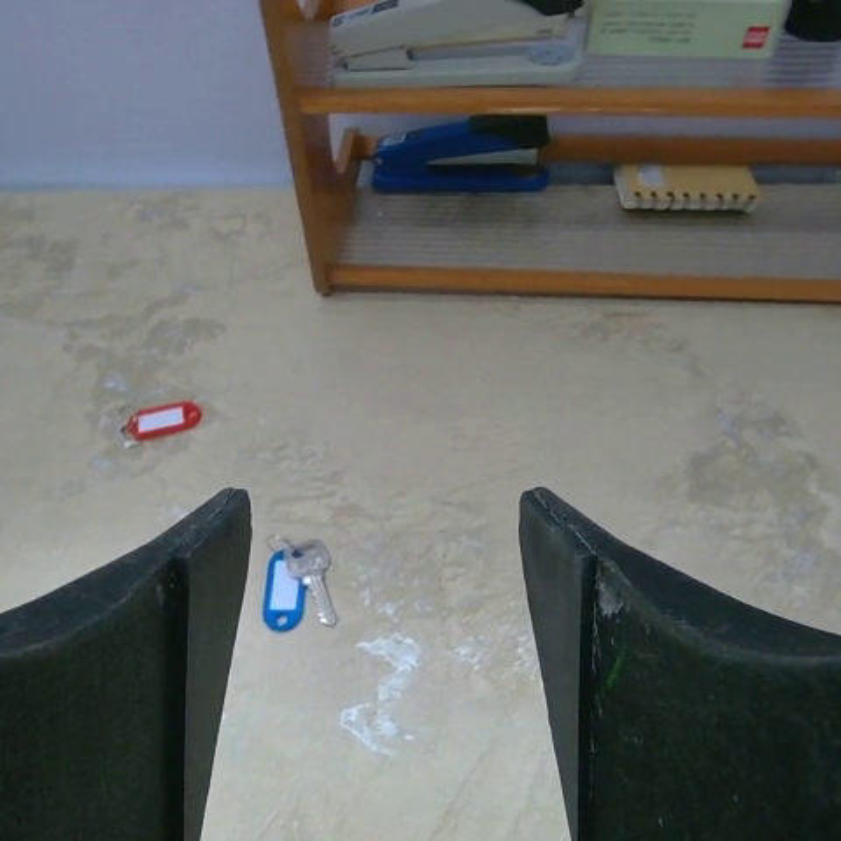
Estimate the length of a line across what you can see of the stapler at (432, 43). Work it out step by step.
Physical span ≈ 14.8 cm
Endpoints: (330, 43), (579, 43)
Span in pixels = 579 − 330 = 249 px
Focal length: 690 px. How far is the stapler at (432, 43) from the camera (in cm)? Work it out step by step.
Distance = focal length × physical span ÷ span in pixels = 690 × 14.8 ÷ 249 = 41.0 cm
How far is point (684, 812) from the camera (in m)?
0.07
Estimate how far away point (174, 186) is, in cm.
67.7
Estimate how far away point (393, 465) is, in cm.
43.1
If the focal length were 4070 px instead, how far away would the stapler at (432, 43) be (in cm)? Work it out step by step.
Distance = focal length × physical span ÷ span in pixels = 4070 × 14.8 ÷ 249 = 241.9 cm
